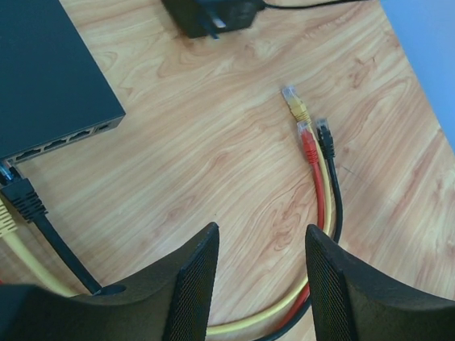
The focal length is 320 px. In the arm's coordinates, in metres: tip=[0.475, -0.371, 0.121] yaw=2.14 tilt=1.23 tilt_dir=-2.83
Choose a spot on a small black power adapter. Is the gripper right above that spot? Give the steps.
Small black power adapter: pixel (202, 16)
Spot straight below the gripper: (181, 252)
Offset right in the picture ≈ -0.012 m, after correcting for the viewing angle (in raw pixels, the point is right of the landing spot)
Offset up in the picture ≈ 0.178 m
Picture right, in the arm's axes = (cos(yaw), sin(yaw)) = (cos(2.14), sin(2.14)) = (-0.539, 0.842)
Picture up, in the arm's axes = (-sin(yaw), cos(yaw)) = (-0.842, -0.539)
Move = offset right × picture right + offset up × picture up = -0.012 × (-0.539, 0.842) + 0.178 × (-0.842, -0.539) = (-0.143, -0.106) m
New position = tip + move = (0.475, -0.371) + (-0.143, -0.106) = (0.332, -0.477) m
Distance to move = √((-0.143)² + (-0.106)²) = 0.178 m
Lined up (within 0.02 m)? 0.178 ≥ 0.02, so no
